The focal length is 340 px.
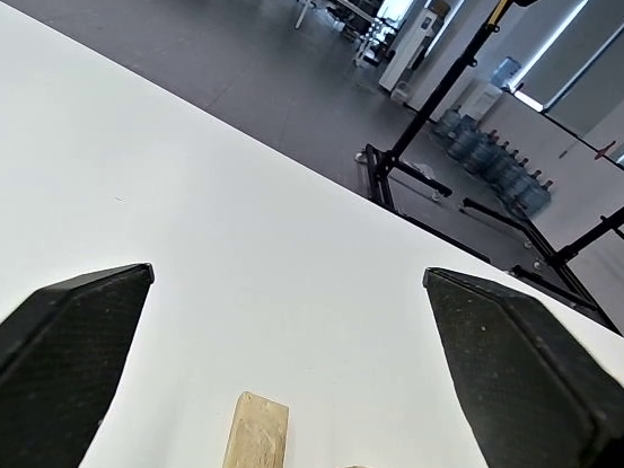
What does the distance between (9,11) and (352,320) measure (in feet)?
1.42

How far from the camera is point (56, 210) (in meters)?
0.20

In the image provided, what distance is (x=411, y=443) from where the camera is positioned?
0.20 meters

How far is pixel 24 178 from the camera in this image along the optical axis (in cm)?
20.1

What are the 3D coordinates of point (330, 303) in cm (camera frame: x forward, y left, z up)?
(25.6, -1.3, -5.3)

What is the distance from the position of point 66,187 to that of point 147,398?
145 millimetres

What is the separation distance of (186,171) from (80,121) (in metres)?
0.09

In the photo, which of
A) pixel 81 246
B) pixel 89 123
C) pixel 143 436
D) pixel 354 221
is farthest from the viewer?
pixel 354 221

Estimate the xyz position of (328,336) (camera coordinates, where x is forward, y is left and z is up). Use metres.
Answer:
(0.232, -0.011, -0.070)

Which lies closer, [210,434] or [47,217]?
[210,434]

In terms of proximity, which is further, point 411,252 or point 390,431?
point 411,252

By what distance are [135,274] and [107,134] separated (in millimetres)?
233

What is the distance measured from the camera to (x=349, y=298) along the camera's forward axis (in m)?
0.27

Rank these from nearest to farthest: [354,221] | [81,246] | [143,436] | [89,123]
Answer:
1. [143,436]
2. [81,246]
3. [89,123]
4. [354,221]

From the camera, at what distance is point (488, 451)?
0.07 m

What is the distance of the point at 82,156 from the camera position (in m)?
0.24

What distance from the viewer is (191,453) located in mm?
143

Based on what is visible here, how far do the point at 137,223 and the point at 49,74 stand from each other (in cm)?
18.0

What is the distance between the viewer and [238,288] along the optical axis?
0.22m

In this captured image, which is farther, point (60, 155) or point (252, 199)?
point (252, 199)

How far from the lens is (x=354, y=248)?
329mm

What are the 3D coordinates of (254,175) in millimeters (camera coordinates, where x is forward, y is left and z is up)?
(333, 56, 57)

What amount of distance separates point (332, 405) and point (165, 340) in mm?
100
